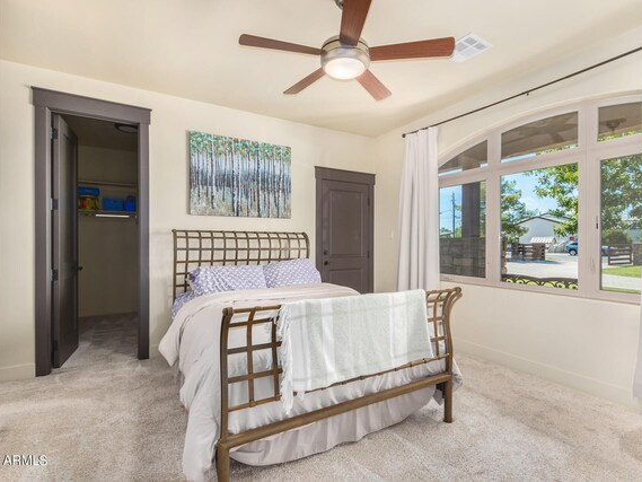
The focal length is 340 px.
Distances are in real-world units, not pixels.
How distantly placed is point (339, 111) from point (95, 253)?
458cm

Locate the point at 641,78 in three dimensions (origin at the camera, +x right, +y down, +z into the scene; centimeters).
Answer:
(243, -123, 250)

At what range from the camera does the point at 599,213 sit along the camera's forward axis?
2.80 meters

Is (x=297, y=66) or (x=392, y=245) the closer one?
(x=297, y=66)

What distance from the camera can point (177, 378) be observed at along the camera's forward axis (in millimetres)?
2763

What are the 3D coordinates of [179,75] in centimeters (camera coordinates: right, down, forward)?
(-137, -162, 334)

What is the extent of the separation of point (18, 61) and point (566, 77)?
192 inches

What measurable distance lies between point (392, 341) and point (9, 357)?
3452mm

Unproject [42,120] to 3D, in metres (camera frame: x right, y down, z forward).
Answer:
(-2.60, -1.13, 3.23)

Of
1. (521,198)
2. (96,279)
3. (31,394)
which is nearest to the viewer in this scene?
(31,394)

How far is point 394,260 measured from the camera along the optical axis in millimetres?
4934

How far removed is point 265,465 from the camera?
1.88 m

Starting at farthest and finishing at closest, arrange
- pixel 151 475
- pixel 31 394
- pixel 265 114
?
pixel 265 114 > pixel 31 394 > pixel 151 475

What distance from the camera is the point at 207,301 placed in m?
2.68

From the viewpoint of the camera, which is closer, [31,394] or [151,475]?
[151,475]

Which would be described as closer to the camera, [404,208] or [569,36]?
[569,36]

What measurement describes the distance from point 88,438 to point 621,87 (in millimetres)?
4574

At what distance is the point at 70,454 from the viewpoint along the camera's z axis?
6.63 feet

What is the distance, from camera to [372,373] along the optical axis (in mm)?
1985

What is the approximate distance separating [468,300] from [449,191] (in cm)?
136

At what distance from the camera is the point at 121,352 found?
3.81 meters

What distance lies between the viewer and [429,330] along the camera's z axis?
2311 millimetres

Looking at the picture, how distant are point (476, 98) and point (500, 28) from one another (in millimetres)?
1222
